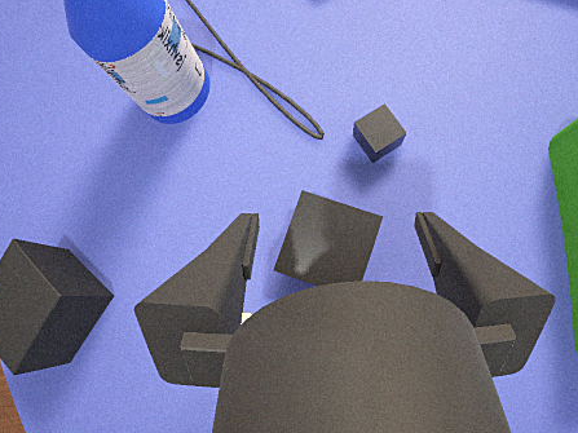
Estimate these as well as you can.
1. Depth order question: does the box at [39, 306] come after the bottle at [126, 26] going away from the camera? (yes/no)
Yes.
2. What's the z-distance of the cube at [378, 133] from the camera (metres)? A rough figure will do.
0.25 m.
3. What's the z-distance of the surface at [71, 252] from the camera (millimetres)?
285 mm.
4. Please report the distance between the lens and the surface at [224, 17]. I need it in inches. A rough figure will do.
12 in.
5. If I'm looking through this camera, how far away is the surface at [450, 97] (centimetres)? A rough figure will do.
27 cm.
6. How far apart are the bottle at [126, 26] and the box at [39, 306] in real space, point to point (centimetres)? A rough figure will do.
16 cm.
